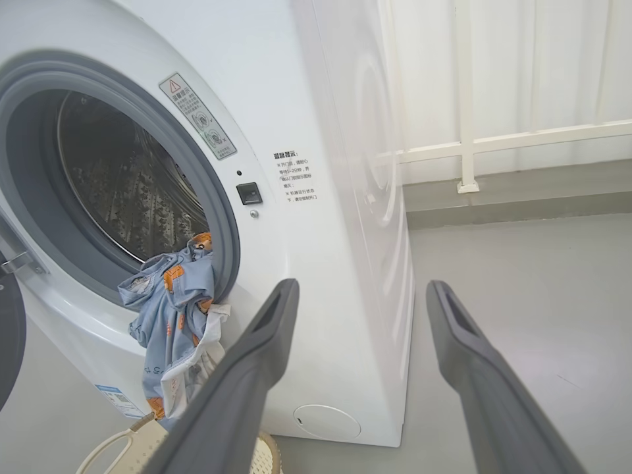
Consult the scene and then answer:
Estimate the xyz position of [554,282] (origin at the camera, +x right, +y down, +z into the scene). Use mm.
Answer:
(575, 111, 711)

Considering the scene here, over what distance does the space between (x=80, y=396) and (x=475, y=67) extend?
1.378 m

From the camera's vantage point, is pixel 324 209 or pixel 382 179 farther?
pixel 382 179

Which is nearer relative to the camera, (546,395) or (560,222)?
(546,395)

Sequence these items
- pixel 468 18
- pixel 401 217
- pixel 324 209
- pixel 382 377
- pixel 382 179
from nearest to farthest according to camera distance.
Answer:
pixel 324 209 → pixel 382 377 → pixel 382 179 → pixel 401 217 → pixel 468 18

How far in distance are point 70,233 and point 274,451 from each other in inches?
16.61

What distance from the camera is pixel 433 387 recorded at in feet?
1.884

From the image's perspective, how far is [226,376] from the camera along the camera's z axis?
0.223 ft

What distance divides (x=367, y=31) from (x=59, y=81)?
361 mm

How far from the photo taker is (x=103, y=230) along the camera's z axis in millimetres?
543

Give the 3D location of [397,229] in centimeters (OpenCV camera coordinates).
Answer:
(15.1, -1.4, 58.3)

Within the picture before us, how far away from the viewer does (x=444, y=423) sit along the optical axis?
0.513 meters

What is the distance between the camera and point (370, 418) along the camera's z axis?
0.454 m

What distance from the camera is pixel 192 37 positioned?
0.828 feet

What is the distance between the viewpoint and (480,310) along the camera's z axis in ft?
2.315

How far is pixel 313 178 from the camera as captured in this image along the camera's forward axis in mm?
285

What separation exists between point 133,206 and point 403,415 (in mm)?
623

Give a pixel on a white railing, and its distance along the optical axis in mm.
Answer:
(558, 131), 875 mm
